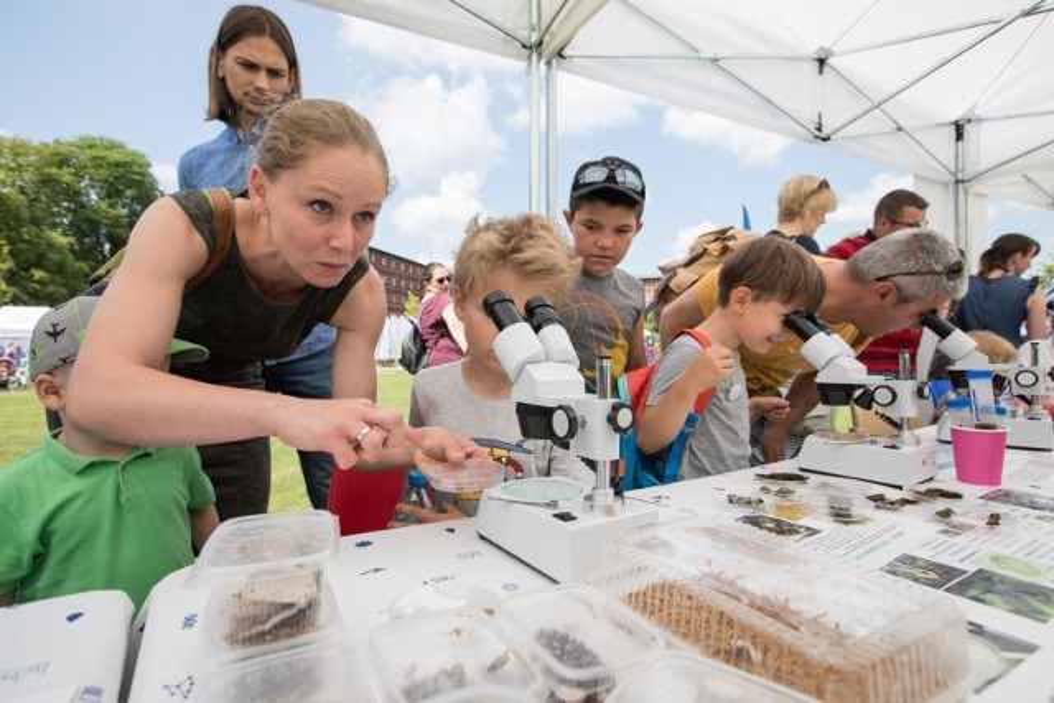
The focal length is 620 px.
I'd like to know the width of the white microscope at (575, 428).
183 mm.

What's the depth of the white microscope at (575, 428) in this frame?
665 mm.

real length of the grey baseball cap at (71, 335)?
252 mm.

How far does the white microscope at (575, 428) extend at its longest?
321 mm.

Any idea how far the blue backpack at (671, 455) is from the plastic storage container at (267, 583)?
847 mm.

